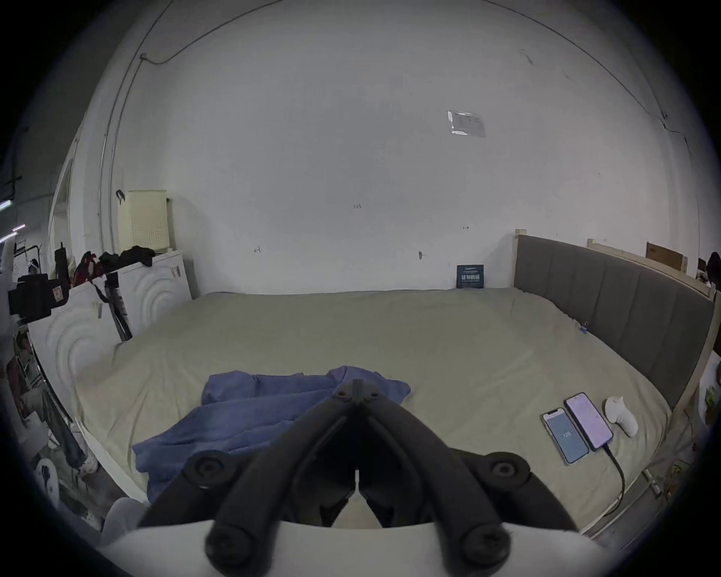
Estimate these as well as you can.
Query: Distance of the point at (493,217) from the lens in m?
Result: Roughly 1.055 meters
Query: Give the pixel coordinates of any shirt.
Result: (264,409)
